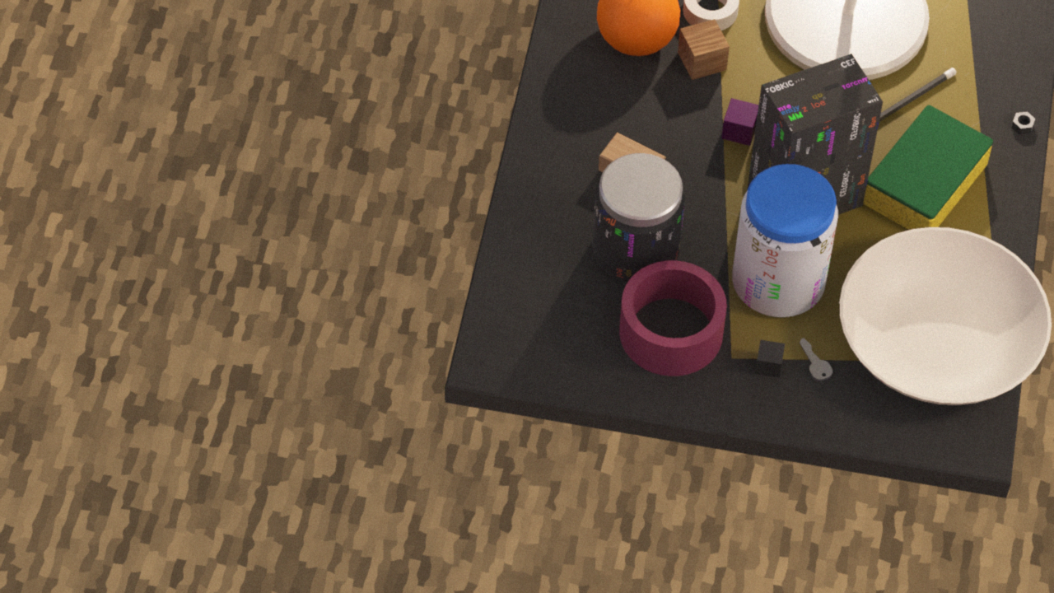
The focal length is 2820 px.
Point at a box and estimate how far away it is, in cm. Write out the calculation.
Pixel: (820, 126)
Edge pixels: (756, 116), (874, 140)
Apparent size = sqrt((874 - 756)**2 + (140 - 116)**2) = 120 px
Physical size ~ 11.2 cm
Distance = focal length * physical size / apparent size = 2820 * 11.2 / 120 = 263.2 cm
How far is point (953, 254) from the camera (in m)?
2.648
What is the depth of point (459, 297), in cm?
360.3
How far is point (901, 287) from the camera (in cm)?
264.5
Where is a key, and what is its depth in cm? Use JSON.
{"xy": [816, 363], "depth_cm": 260.2}
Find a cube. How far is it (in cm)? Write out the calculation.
Pixel: (703, 49)
Edge pixels: (696, 24), (710, 73)
Apparent size = sqrt((710 - 696)**2 + (73 - 24)**2) = 51 px
Physical size ~ 5.0 cm
Distance = focal length * physical size / apparent size = 2820 * 5.0 / 51 = 276.5 cm
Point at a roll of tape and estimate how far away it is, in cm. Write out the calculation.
Pixel: (678, 287)
Edge pixels: (665, 375), (679, 261)
Apparent size = sqrt((679 - 665)**2 + (375 - 261)**2) = 115 px
Physical size ~ 10.7 cm
Distance = focal length * physical size / apparent size = 2820 * 10.7 / 115 = 262.4 cm
